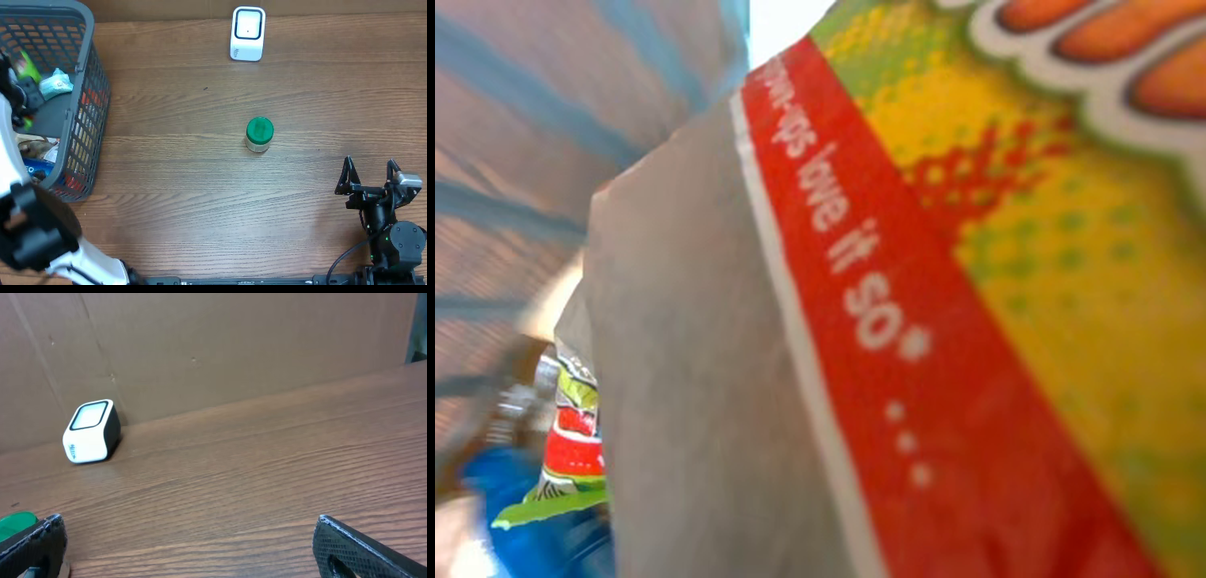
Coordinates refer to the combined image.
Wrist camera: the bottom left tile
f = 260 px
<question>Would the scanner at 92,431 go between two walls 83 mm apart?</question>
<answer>No.</answer>
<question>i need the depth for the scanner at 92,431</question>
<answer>Roughly 489 mm.</answer>
